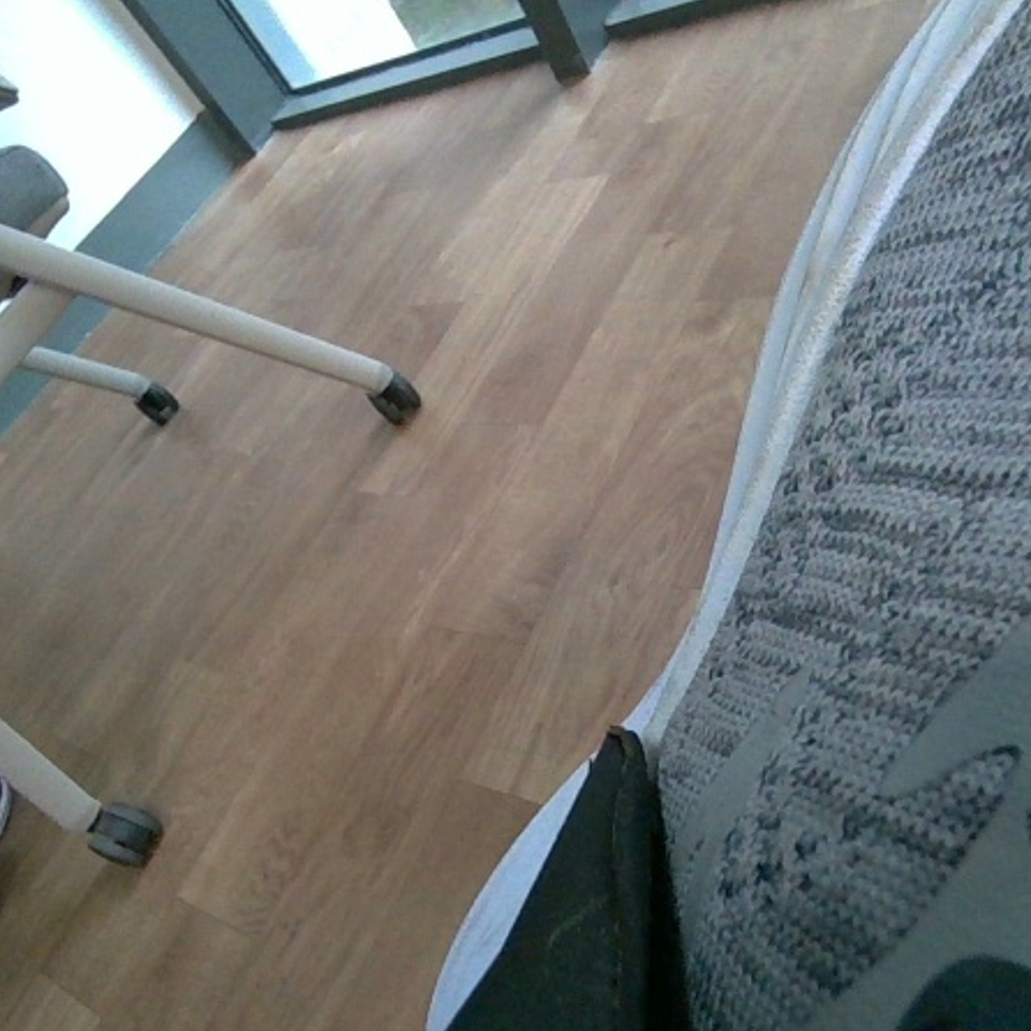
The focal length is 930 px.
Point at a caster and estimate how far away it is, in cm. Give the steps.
Pixel: (128, 835)
Edge pixels: (95, 819), (153, 848)
Apparent size = √((153 − 95)² + (848 − 819)²) = 65 px
Actual size ≈ 5.3 cm
Depth = focal length × actual size / apparent size = 930 × 5.3 / 65 = 75.8 cm
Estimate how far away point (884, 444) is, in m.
0.081
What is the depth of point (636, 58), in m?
1.229
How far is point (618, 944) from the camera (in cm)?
6.5
